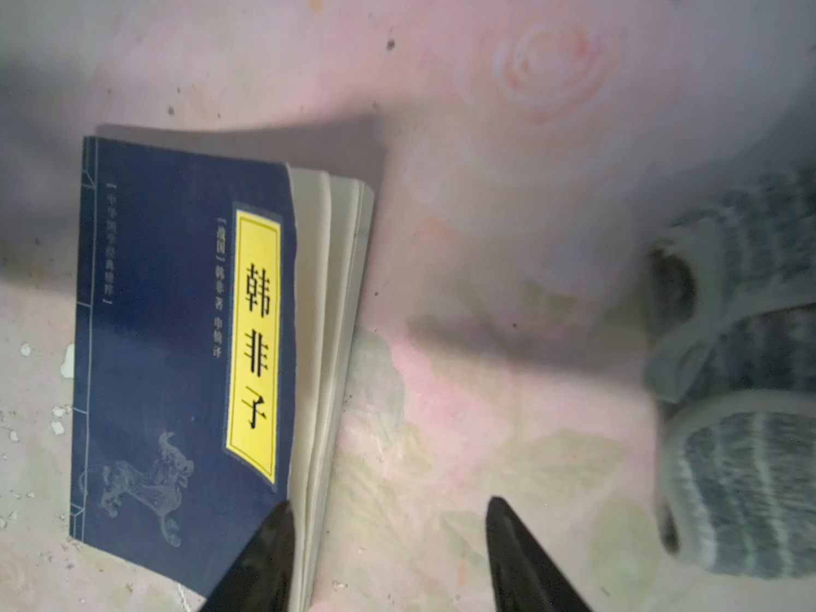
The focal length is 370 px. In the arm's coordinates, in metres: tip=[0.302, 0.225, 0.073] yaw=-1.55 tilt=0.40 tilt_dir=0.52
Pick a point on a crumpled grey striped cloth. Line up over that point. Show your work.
Crumpled grey striped cloth: at (783, 475)
Going straight down, the gripper lands at: (407, 411)
Error right in the picture ≈ 0.122 m
Error up in the picture ≈ -0.004 m
Picture right, in the arm's axes = (cos(yaw), sin(yaw)) = (cos(-1.55), sin(-1.55)) = (0.021, -1.000)
Picture up, in the arm's axes = (-sin(yaw), cos(yaw)) = (1.000, 0.021)
Move = error right * picture right + error up * picture up = 0.122 * (0.021, -1.000) + (-0.004) * (1.000, 0.021) = (-0.001, -0.122) m
Goal = tip + move = (0.302, 0.225) + (-0.001, -0.122) = (0.301, 0.103) m
Distance to move = sqrt((-0.001)^2 + (-0.122)^2) = 0.122 m
Lined up already (within 0.02 m)? 0.122 >= 0.02, so no
